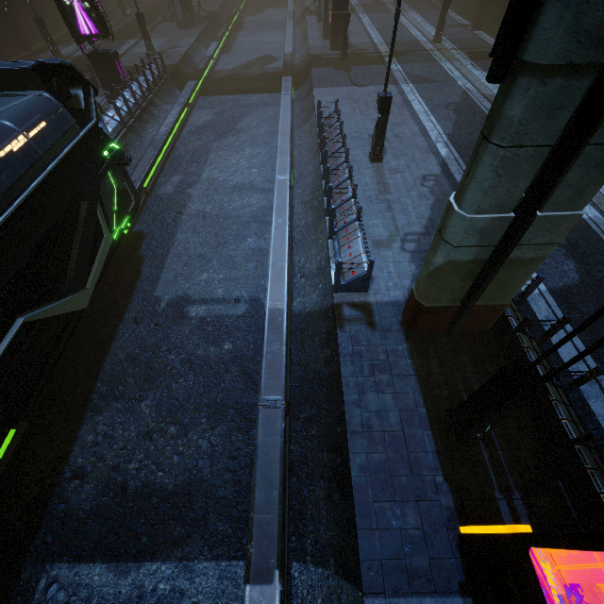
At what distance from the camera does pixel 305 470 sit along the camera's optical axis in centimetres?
688

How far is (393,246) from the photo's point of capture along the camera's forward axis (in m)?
9.90

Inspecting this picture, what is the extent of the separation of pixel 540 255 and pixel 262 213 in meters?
9.97

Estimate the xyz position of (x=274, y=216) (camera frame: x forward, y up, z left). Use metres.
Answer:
(11.65, 3.29, 1.07)

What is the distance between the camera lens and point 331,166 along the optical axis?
12.3m

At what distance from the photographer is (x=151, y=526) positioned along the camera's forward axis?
21.2 feet

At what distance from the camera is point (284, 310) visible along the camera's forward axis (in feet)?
29.2

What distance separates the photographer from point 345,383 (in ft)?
23.4

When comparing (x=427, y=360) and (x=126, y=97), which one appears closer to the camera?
(x=427, y=360)

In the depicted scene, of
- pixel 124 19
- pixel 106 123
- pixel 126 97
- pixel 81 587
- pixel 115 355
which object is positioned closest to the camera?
pixel 81 587

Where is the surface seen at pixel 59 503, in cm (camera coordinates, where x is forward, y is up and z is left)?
(677, -452, 543)

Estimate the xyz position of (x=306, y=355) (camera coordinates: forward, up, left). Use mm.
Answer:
(8594, -1517, -121)

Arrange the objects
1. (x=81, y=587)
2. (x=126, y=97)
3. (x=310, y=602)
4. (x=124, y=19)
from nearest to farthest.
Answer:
(x=310, y=602), (x=81, y=587), (x=126, y=97), (x=124, y=19)

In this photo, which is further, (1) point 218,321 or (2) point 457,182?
(2) point 457,182

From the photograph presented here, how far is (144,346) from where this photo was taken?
9156 millimetres

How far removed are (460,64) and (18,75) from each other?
24345mm

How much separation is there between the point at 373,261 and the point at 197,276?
6385mm

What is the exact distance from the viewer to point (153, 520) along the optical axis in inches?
257

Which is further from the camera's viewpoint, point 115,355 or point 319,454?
point 115,355

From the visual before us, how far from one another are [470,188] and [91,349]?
34.7ft

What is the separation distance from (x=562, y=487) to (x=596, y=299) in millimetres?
5485

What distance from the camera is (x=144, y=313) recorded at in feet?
32.6

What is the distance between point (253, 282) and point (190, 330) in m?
2.65
